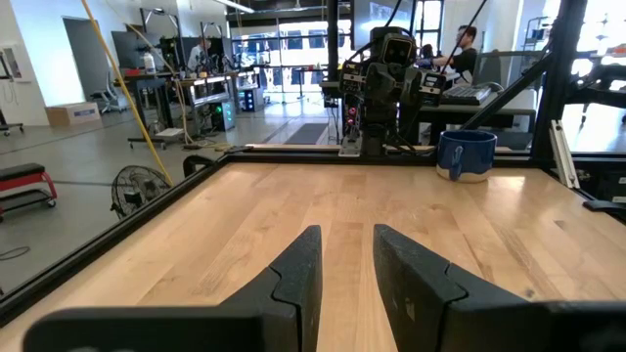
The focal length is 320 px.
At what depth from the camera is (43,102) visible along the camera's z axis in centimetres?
460.6

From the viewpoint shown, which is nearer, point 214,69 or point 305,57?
point 214,69

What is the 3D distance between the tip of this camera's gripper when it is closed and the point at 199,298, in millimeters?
290

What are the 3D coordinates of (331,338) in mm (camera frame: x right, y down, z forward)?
(14, 145, 286)

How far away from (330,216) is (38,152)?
194.76 inches

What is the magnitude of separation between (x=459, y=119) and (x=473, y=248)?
654mm

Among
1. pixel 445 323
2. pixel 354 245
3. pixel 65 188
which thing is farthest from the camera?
pixel 65 188

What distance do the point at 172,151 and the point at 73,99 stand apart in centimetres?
268.5

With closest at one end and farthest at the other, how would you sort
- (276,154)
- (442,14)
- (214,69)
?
(276,154) → (442,14) → (214,69)

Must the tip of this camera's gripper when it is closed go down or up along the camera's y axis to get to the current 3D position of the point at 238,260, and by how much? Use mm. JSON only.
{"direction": "down", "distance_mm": 85}

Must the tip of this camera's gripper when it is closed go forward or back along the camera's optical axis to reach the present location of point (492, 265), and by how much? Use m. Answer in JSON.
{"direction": "forward", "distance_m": 0.266}

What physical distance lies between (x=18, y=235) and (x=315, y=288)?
2992 mm

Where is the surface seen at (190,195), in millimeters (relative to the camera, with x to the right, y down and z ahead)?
(-244, 30, 614)

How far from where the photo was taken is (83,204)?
261.1 cm

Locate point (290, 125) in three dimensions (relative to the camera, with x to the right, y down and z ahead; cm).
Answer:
(-32.4, -68.2, 402.0)

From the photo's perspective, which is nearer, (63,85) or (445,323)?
(445,323)

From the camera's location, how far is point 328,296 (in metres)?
0.337

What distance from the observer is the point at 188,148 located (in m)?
3.653

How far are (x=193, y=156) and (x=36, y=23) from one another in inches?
221.63

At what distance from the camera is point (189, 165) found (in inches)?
29.05

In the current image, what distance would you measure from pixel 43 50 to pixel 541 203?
6200 mm

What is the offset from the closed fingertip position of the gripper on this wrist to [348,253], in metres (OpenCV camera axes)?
(0.033, 0.077, 0.302)

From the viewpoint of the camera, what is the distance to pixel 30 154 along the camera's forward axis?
12.695ft

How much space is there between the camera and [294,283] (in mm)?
66

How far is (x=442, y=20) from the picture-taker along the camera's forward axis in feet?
11.995

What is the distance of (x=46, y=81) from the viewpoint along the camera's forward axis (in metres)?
4.594

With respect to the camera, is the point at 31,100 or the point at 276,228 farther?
the point at 31,100
